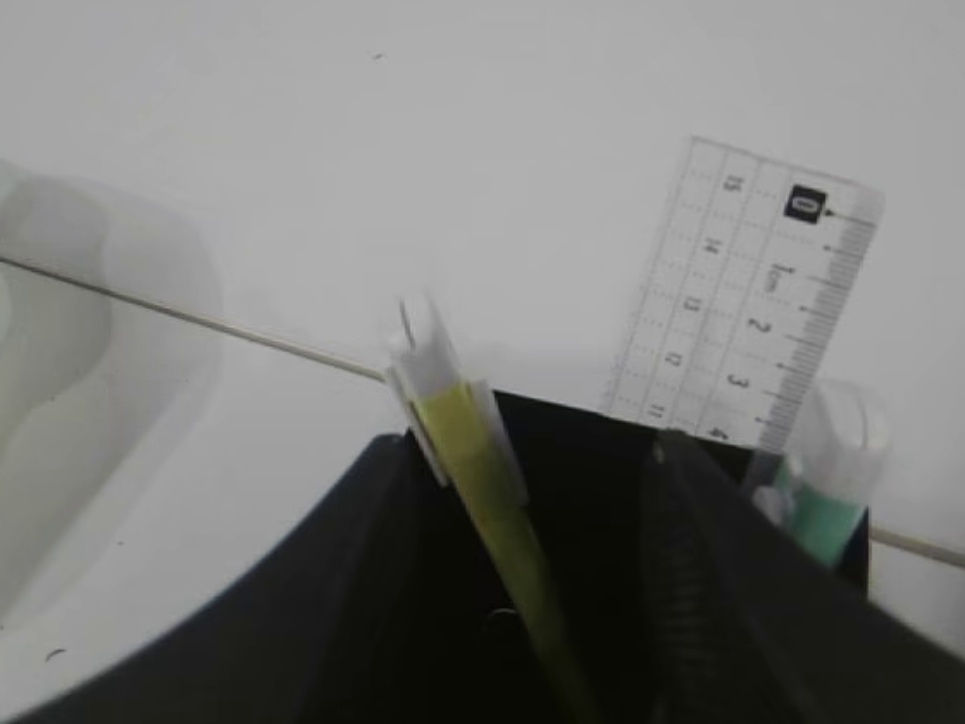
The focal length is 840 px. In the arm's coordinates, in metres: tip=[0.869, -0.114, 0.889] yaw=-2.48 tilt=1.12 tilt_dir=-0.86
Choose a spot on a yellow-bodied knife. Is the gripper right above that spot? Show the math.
Yellow-bodied knife: at (488, 486)
Going straight down, the gripper lands at: (538, 556)
Gap right in the picture ≈ -0.007 m
Gap up in the picture ≈ 0.006 m
Picture right, in the arm's axes = (cos(yaw), sin(yaw)) = (cos(-2.48), sin(-2.48)) = (-0.789, -0.614)
Picture up, in the arm's axes = (-sin(yaw), cos(yaw)) = (0.614, -0.789)
Move = gap right * picture right + gap up * picture up = -0.007 * (-0.789, -0.614) + 0.006 * (0.614, -0.789) = (0.009, 0.000) m
Goal = tip + move = (0.869, -0.114) + (0.009, 0.000) = (0.878, -0.114) m
Length of the move = sqrt(0.009^2 + 0.000^2) = 0.009 m
Lined up (within 0.02 m)? 0.009 < 0.02, so yes
